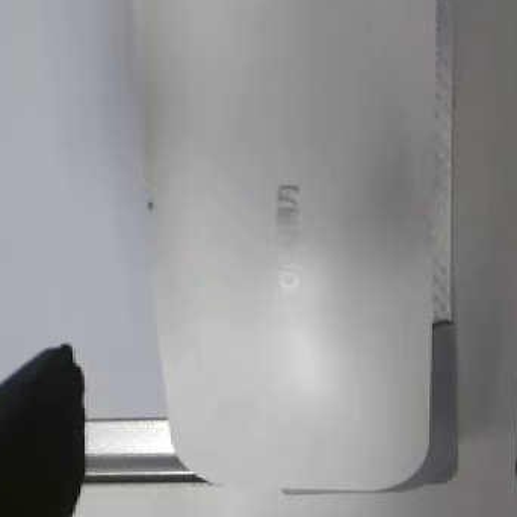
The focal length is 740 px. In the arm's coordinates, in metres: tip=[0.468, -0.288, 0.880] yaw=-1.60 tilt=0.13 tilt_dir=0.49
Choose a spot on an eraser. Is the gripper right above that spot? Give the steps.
Eraser: pixel (289, 188)
Spot straight below the gripper: (308, 282)
Error right in the picture ≈ -0.005 m
Error up in the picture ≈ 0.020 m
Picture right, in the arm's axes = (cos(yaw), sin(yaw)) = (cos(-1.60), sin(-1.60)) = (-0.029, -1.000)
Picture up, in the arm's axes = (-sin(yaw), cos(yaw)) = (1.000, -0.029)
Move = error right × picture right + error up × picture up = -0.005 × (-0.029, -1.000) + 0.020 × (1.000, -0.029) = (0.020, 0.004) m
Target = tip + move = (0.468, -0.288) + (0.020, 0.004) = (0.488, -0.284) m
Distance to move = √(0.020² + 0.004²) = 0.02040 m
Lined up (within 0.02 m)? 0.02040 ≥ 0.02, so no
